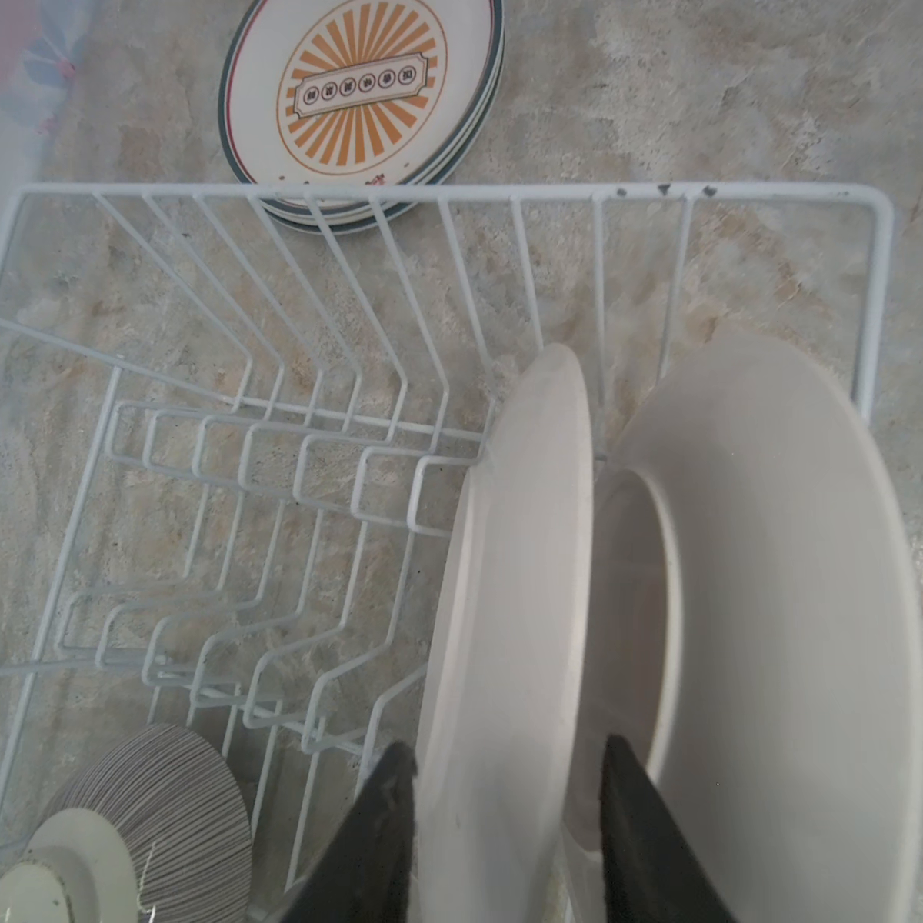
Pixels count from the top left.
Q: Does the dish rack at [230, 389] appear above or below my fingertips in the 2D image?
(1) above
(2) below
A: 1
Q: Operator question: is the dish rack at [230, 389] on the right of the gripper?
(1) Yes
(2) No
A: 2
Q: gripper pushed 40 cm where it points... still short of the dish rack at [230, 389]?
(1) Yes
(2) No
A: 2
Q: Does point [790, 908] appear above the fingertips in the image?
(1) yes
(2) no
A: 2
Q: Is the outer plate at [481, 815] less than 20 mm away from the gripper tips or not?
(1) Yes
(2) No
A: 1
